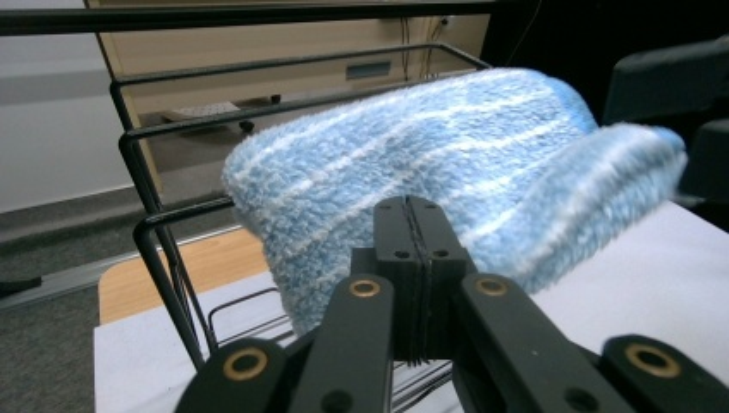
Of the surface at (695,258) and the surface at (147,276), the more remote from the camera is the surface at (695,258).
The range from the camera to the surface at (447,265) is 7.3 centimeters.
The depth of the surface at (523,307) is 6.0 centimeters.
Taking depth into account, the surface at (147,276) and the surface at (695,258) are 71.0 centimeters apart.
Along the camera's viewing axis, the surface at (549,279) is 11.2 centimeters out.
